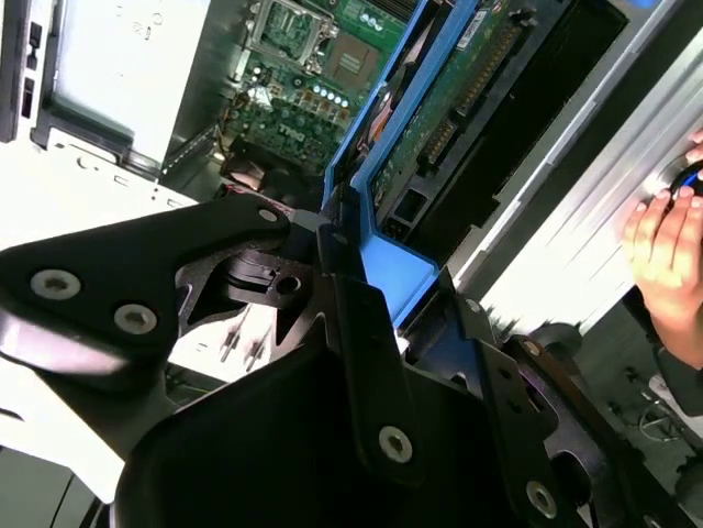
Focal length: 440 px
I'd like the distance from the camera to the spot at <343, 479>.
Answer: About 2.5 inches.
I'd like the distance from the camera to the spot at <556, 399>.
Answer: About 4.3 inches.
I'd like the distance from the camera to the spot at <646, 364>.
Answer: About 65.1 inches.
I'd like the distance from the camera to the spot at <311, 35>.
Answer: About 15.1 inches.
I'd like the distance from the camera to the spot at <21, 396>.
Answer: About 2.6 inches.
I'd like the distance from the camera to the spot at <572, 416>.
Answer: About 4.1 inches.
